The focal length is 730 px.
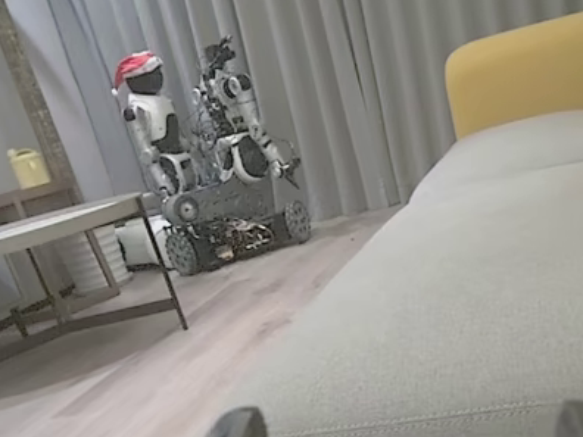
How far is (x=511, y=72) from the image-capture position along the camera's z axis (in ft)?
9.184

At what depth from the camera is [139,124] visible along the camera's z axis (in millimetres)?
3967

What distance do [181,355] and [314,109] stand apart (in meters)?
2.046

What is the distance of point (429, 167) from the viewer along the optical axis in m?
3.807

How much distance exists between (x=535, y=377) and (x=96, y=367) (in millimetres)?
1997

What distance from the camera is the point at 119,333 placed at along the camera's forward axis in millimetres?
2745

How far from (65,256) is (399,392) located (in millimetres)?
3107

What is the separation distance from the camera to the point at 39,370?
2531mm

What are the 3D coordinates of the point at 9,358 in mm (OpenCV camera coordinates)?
(-1045, 529, 2836)

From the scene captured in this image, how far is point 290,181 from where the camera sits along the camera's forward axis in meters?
3.647

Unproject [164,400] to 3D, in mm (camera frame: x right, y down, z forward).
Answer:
(-322, 460, 1850)

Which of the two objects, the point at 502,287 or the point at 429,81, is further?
the point at 429,81

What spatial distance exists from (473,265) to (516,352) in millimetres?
274

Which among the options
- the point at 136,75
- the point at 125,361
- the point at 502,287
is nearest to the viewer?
the point at 502,287

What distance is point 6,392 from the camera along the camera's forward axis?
2376 millimetres

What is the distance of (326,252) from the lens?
315.2 centimetres

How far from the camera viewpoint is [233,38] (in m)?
4.010

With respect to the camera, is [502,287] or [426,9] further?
[426,9]

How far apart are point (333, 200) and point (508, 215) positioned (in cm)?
291.9

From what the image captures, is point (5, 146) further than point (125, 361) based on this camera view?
Yes

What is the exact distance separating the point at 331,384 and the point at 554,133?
1729 mm

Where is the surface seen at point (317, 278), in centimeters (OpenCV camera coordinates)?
(9.6, 22.4, 273.7)

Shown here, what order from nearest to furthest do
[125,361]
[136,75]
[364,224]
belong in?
[125,361] → [364,224] → [136,75]
